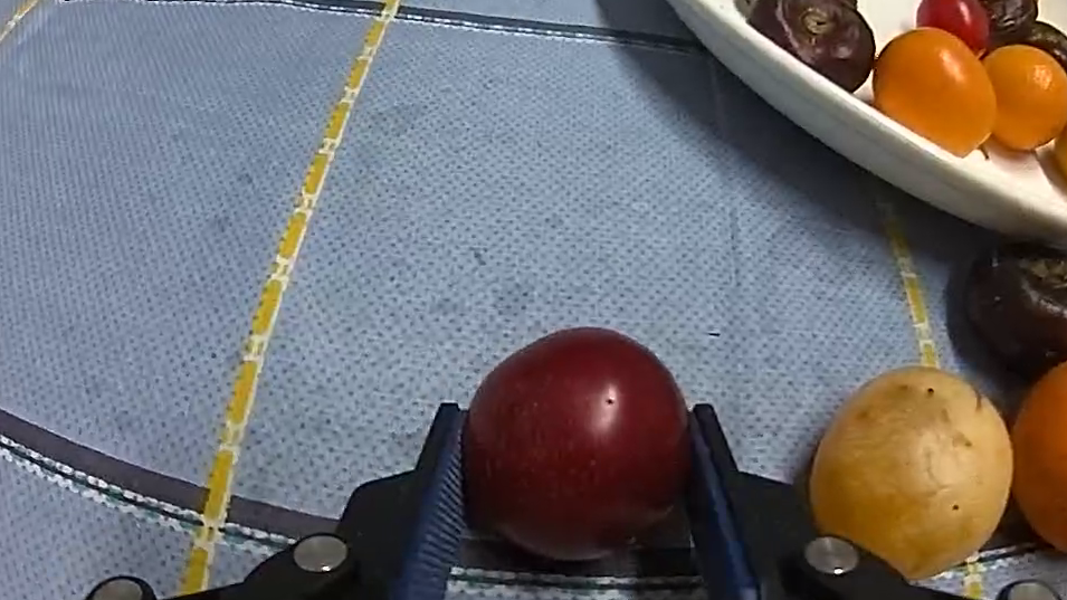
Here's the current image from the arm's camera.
(1) If a wiper moved leftward across the whole photo, which would it pass later, the dark chestnut-like fruit at (1042, 305) or the dark red plum?
Solution: The dark red plum
(2) Someone behind the camera is looking at the pale yellow fruit at (912, 473). Which way should they turn their head to see the dark red plum, right or left?
Solution: Left
(3) Is the pixel column number of the pale yellow fruit at (912, 473) lower than that of the image's centre column?
Solution: No
